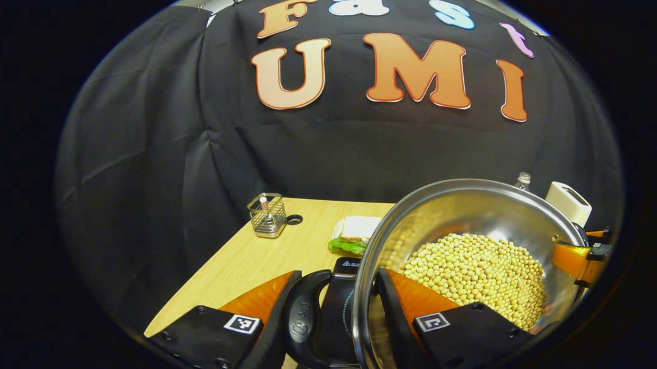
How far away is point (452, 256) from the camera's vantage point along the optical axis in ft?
0.52

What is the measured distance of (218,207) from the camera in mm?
694

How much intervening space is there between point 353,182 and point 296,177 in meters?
0.24

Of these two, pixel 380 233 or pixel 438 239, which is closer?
pixel 380 233

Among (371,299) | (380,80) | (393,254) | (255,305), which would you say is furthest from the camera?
(380,80)

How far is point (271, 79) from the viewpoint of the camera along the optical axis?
585 mm

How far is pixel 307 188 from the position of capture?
785 mm

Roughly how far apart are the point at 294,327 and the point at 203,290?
0.37 m

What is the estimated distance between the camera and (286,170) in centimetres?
77.4

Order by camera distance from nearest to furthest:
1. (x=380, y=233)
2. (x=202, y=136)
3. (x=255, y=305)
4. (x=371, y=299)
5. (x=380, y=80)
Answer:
(x=255, y=305)
(x=371, y=299)
(x=380, y=233)
(x=380, y=80)
(x=202, y=136)

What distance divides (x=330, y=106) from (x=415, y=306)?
0.65 meters

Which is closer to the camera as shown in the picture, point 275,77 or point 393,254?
point 393,254

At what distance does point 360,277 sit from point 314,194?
689 mm

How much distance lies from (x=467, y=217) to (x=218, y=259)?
1.671ft

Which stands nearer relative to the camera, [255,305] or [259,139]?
[255,305]

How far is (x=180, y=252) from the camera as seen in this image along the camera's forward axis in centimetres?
51.9

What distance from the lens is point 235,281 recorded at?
321 millimetres

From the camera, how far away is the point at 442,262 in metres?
0.16

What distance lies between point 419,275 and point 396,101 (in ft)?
1.90

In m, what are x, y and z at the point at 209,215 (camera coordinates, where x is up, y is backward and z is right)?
(-0.141, -0.657, -0.485)

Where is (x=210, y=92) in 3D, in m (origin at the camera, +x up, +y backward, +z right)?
(0.428, -0.581, -0.485)

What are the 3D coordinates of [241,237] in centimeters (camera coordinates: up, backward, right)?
(-16.7, -47.6, -24.4)

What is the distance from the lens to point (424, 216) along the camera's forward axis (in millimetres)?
174
